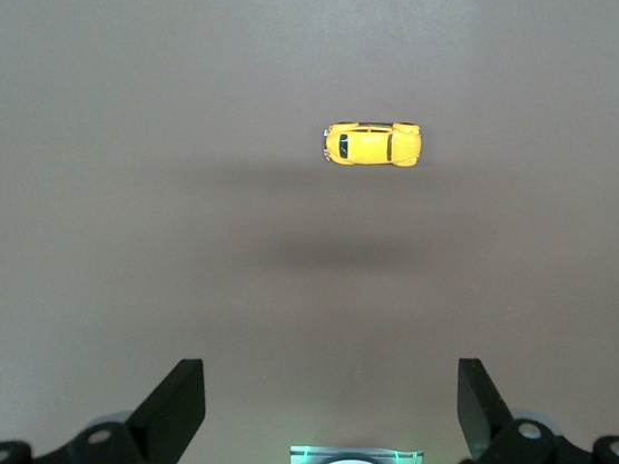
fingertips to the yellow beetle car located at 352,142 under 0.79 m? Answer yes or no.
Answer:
Yes
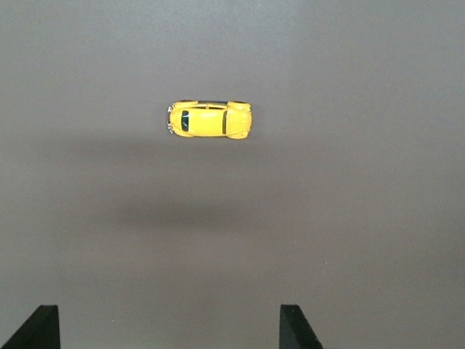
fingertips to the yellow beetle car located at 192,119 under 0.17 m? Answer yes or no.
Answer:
No
